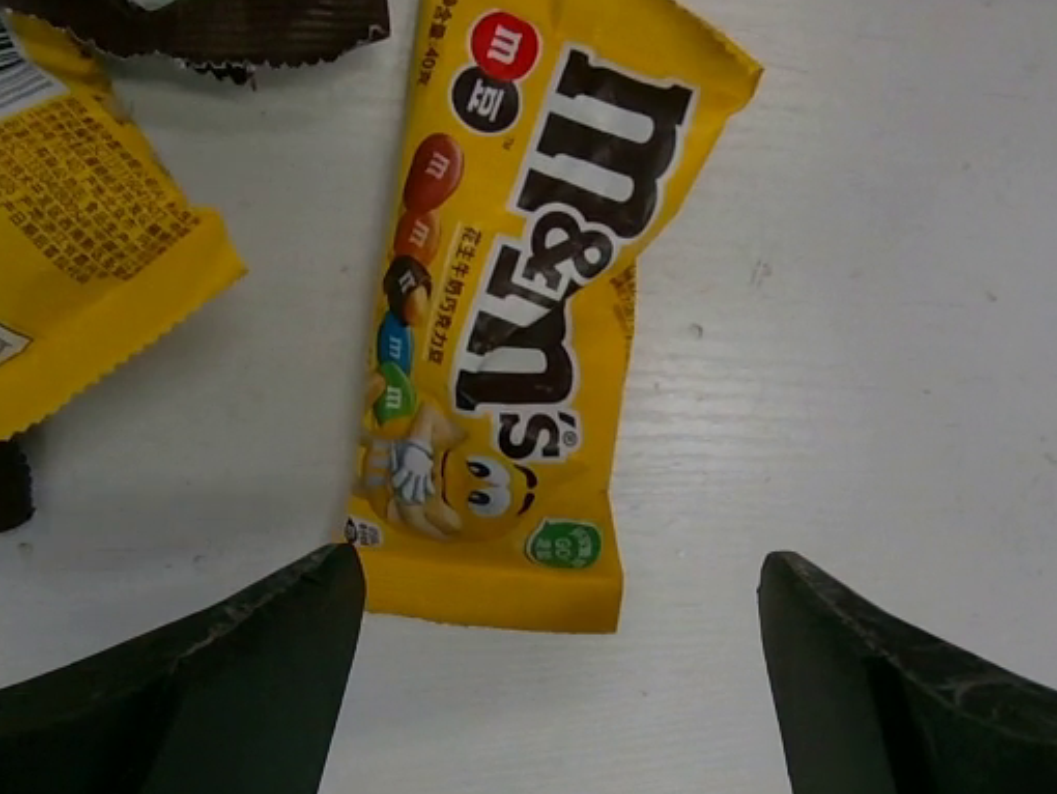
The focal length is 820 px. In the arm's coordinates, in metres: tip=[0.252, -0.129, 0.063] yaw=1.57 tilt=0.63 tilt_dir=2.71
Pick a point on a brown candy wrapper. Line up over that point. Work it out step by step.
Brown candy wrapper: at (307, 17)
Going straight down, the gripper lands at: (534, 532)
Gap right in the picture ≈ -0.035 m
Gap up in the picture ≈ 0.093 m
Picture right, in the arm's axes = (cos(yaw), sin(yaw)) = (cos(1.57), sin(1.57)) = (0.001, 1.000)
Picture up, in the arm's axes = (-sin(yaw), cos(yaw)) = (-1.000, 0.001)
Move = gap right × picture right + gap up × picture up = -0.035 × (0.001, 1.000) + 0.093 × (-1.000, 0.001) = (-0.093, -0.035) m
New position = tip + move = (0.252, -0.129) + (-0.093, -0.035) = (0.159, -0.164) m
Length of the move = √((-0.093)² + (-0.035)²) = 0.099 m
Lined up before moving (within 0.02 m)? 0.099 ≥ 0.02, so no
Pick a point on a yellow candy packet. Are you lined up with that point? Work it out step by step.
Yellow candy packet: at (73, 249)
Going straight down, the gripper lands at: (534, 532)
Gap right in the picture ≈ -0.073 m
Gap up in the picture ≈ 0.057 m
Picture right, in the arm's axes = (cos(yaw), sin(yaw)) = (cos(1.57), sin(1.57)) = (0.001, 1.000)
Picture up, in the arm's axes = (-sin(yaw), cos(yaw)) = (-1.000, 0.001)
Move = gap right × picture right + gap up × picture up = -0.073 × (0.001, 1.000) + 0.057 × (-1.000, 0.001) = (-0.057, -0.073) m
New position = tip + move = (0.252, -0.129) + (-0.057, -0.073) = (0.195, -0.202) m
Length of the move = √((-0.057)² + (-0.073)²) = 0.093 m
Lined up (within 0.02 m)? 0.093 ≥ 0.02, so no
